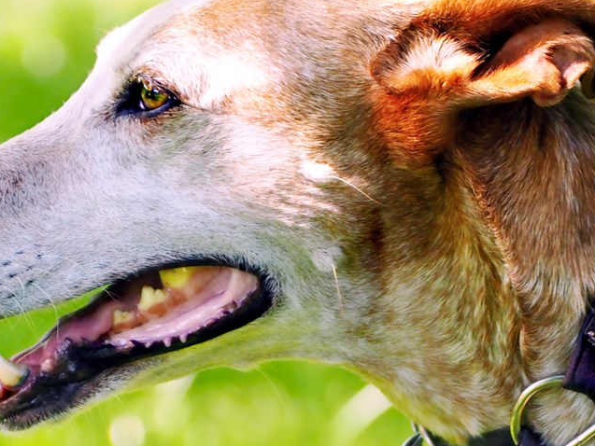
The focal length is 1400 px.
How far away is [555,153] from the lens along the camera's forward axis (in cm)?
249

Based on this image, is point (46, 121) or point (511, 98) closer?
point (511, 98)

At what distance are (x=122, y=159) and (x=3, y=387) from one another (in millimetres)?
511

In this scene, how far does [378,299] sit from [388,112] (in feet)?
1.17

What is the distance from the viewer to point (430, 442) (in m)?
2.77

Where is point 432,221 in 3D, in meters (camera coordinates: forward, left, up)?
(2.61, -0.25, 0.00)

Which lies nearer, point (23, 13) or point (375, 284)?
point (375, 284)

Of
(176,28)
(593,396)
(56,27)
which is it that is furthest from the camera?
(56,27)

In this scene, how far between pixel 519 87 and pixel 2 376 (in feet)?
3.80

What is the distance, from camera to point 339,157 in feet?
8.74

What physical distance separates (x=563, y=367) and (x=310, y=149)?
633 millimetres

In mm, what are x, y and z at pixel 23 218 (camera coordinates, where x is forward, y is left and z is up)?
(2779, 540, 8)

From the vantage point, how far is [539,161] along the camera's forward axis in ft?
8.15

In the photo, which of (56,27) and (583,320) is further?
(56,27)

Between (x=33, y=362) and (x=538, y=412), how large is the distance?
100 cm

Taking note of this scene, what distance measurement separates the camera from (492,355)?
257 centimetres

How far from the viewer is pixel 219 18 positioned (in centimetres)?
281

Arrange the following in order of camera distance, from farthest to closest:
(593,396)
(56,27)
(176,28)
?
(56,27)
(176,28)
(593,396)

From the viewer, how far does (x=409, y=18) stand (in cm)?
268

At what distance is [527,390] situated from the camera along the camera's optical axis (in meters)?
2.44

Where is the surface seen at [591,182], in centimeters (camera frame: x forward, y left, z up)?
(248, -52, 7)

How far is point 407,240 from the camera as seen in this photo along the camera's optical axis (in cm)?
263

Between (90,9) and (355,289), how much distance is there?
18.3ft
